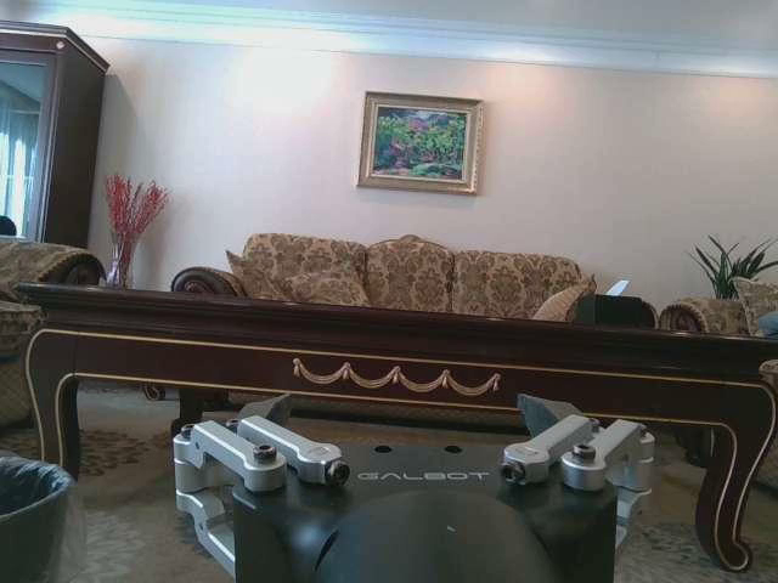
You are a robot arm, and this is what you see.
**Can you estimate how wide the framed painting near column 419, row 139 actually is, in meters?**
0.80 m.

**The framed painting near column 419, row 139 is how far from the camera, in meters?**
3.22 m.

